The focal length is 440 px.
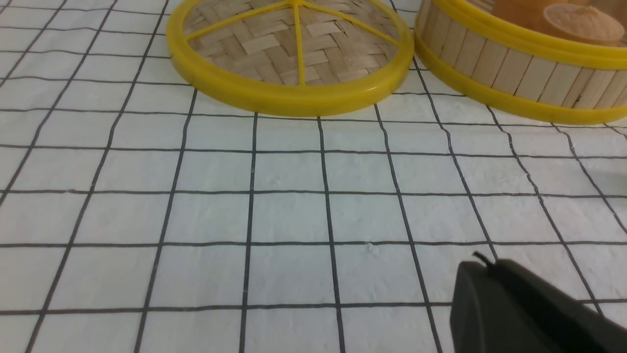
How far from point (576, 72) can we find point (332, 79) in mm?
185

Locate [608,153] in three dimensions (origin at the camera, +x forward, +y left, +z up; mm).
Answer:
(345, -227, 22)

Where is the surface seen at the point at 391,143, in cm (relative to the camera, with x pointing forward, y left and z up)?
(32.9, -5.7, 2.8)

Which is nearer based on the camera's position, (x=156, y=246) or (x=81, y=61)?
(x=156, y=246)

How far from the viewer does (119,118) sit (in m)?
0.321

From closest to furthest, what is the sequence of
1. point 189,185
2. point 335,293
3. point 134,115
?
point 335,293
point 189,185
point 134,115

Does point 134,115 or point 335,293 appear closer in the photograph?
point 335,293

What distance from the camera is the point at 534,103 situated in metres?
0.360

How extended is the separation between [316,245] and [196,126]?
5.30 inches

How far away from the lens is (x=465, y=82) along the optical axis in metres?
0.380

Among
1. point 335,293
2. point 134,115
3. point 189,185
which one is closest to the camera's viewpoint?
point 335,293

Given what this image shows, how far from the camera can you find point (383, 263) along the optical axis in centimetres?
25.2

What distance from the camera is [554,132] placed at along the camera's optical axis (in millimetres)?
359

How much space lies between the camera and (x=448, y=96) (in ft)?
1.255

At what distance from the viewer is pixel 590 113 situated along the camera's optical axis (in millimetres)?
363

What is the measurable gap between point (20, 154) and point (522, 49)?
360mm

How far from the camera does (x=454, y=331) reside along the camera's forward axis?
0.115 meters

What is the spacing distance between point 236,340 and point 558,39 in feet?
0.991

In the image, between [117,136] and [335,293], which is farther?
[117,136]

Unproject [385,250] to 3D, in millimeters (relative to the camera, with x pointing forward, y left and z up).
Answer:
(259, -41, -40)

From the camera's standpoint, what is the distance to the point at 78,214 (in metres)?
0.256

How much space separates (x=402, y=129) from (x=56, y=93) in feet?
0.869

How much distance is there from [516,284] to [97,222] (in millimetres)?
229
